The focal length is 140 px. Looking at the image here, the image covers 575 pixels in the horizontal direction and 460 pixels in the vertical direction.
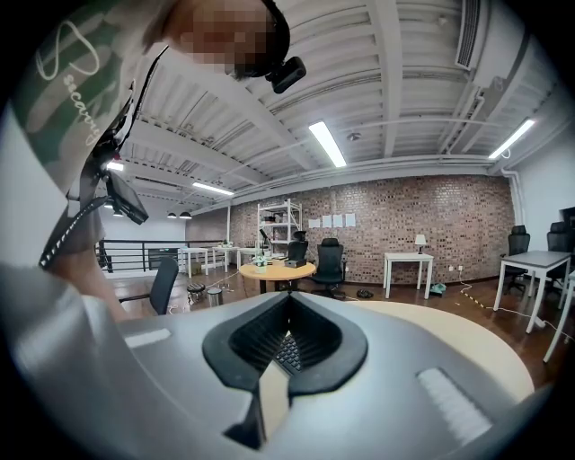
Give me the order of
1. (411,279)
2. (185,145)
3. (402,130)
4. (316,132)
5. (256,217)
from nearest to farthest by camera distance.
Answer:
(316,132) → (402,130) → (185,145) → (411,279) → (256,217)

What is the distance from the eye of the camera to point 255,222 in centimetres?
427.6

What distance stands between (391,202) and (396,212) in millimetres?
236

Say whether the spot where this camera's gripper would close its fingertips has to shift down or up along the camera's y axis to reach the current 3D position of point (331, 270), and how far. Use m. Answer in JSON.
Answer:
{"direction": "down", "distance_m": 0.777}

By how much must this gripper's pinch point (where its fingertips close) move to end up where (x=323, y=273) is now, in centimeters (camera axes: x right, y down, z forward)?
(59.9, 80.9, 226.9)

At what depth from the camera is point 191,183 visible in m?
3.588

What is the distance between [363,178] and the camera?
2.735 meters

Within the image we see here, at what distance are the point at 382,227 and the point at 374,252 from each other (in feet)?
1.833

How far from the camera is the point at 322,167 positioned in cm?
336.0

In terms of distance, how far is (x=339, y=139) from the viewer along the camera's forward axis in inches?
87.95

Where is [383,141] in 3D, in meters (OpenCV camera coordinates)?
(1.688, -1.570, 1.978)

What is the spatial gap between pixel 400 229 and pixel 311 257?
2.107 metres

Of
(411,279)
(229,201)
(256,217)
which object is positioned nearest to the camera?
(411,279)

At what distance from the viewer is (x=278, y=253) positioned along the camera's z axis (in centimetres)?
368.2

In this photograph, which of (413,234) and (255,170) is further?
(255,170)

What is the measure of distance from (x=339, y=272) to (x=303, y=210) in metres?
1.798

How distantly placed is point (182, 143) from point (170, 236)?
4.449 metres

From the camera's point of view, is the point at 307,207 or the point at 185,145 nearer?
the point at 185,145

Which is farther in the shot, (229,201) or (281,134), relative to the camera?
(229,201)

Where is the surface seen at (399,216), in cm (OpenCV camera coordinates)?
(222.7, -21.7, 237.3)

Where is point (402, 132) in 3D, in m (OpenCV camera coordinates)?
(1.995, -1.687, 1.722)

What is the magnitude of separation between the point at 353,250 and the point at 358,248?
106 mm

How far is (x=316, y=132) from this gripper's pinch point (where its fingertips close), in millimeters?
1753

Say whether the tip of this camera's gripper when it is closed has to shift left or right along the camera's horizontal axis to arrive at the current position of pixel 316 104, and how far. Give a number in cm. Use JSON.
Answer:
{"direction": "right", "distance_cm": 35.7}

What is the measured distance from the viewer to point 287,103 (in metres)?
1.496

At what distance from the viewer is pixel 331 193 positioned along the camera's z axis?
3153mm

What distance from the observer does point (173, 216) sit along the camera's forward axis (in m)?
4.474
